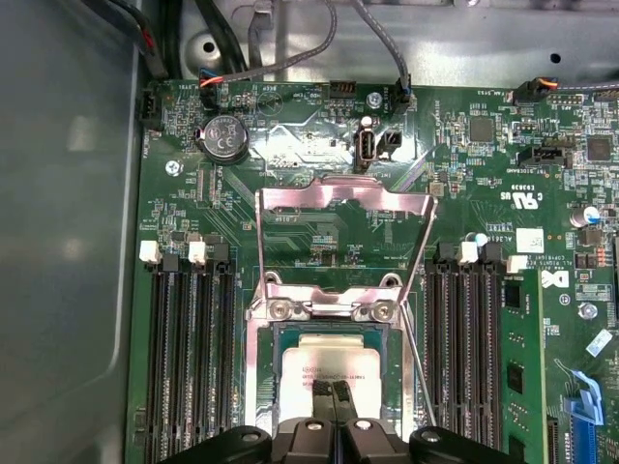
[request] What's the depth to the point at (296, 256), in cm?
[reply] About 17.7 centimeters.
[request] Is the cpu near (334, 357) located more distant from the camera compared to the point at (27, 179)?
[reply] Yes.
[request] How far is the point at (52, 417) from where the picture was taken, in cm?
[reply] About 12.5 centimeters.
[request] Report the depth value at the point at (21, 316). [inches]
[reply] About 4.3 inches.
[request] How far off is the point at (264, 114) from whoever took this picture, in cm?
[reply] About 18.3 centimeters.
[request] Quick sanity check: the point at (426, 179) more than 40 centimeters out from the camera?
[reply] No.
